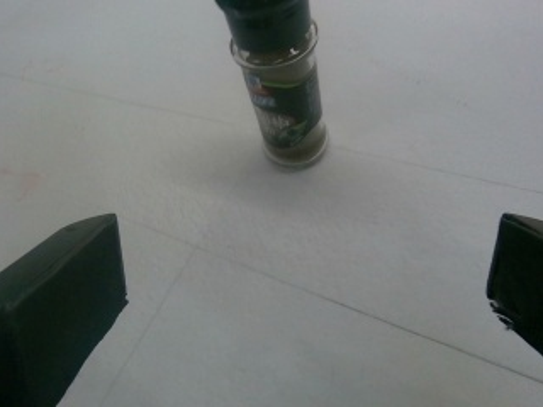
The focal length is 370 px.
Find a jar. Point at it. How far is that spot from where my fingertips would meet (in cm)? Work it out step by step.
Where the fingertips would meet: pixel (300, 224), depth ≈ 11.2 cm
Jar: pixel (277, 83), depth ≈ 17.5 cm
Ahead = object depth − fingertip depth = 17.5 − 11.2 = 6.3 cm
Right of the fingertips ≈ -0.6 cm
Down from the fingertips ≈ -6.3 cm
Straight-line distance = √(ahead² + right² + down²) = √(6.3² + (-0.6)² + (-6.3)²) = 8.9 cm
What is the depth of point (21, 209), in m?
0.259
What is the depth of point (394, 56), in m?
0.268
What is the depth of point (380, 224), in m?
0.197
